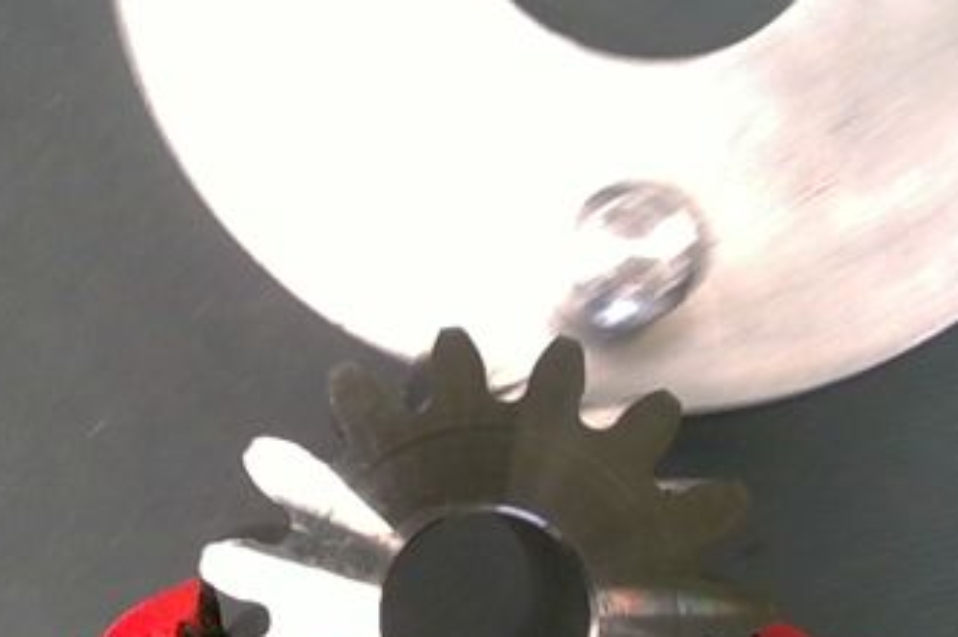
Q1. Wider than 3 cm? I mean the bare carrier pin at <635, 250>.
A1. no

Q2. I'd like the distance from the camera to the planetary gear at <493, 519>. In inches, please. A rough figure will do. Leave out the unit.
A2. 3

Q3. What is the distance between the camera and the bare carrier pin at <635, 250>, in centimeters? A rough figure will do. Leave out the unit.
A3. 13

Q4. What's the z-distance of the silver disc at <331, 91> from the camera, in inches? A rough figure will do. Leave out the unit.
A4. 5

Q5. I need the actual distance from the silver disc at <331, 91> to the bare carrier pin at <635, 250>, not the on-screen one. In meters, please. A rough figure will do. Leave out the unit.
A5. 0.04

